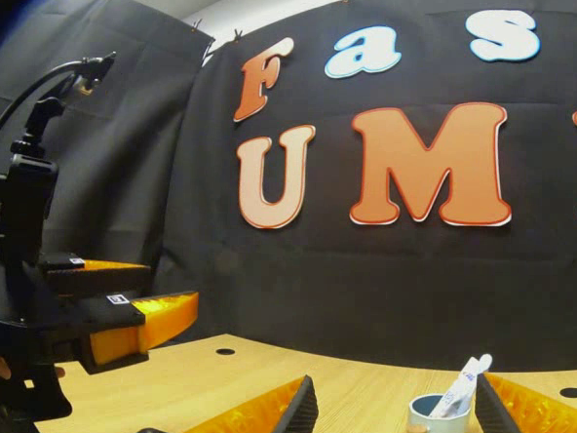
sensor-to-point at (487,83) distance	21.8 in
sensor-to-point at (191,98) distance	43.3 in
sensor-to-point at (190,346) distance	29.5 in
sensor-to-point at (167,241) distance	38.5 in
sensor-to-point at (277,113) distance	35.8 in
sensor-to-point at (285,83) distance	36.4 in
